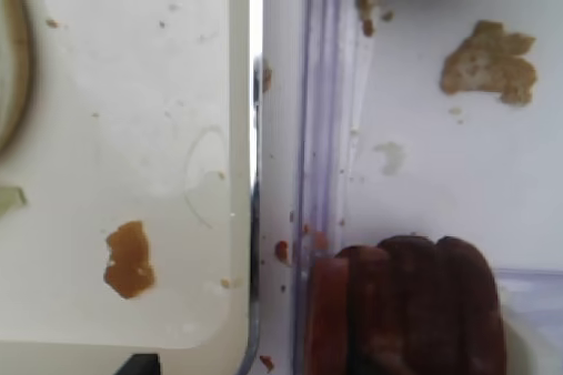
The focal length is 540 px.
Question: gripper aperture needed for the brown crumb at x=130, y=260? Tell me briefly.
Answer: Around 1.4 centimeters, I'd say.

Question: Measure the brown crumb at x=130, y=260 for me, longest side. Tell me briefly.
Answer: Roughly 2.4 centimeters.

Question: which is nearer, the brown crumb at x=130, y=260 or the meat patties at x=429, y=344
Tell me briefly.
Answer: It's the meat patties.

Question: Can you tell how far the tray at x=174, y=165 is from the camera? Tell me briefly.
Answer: Close to 16.9 centimeters.

